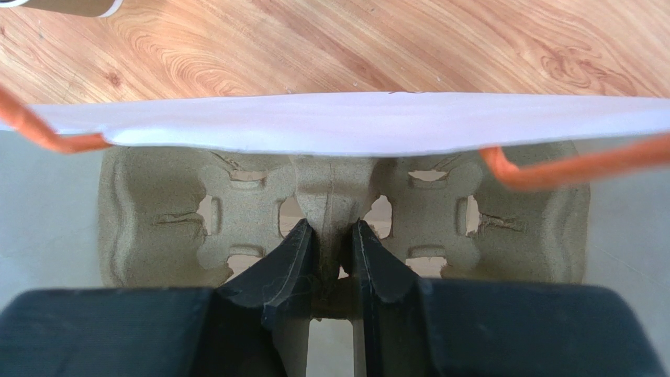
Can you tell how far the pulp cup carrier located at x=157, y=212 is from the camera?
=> 16.1 cm
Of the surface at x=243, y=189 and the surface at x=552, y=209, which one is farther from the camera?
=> the surface at x=243, y=189
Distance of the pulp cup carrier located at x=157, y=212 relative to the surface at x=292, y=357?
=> 12.5 cm
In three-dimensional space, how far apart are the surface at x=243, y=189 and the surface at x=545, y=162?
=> 13.9 cm
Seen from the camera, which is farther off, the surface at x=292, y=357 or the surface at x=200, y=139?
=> the surface at x=200, y=139
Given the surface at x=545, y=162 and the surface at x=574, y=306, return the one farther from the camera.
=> the surface at x=545, y=162
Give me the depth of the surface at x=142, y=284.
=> 15.7 cm
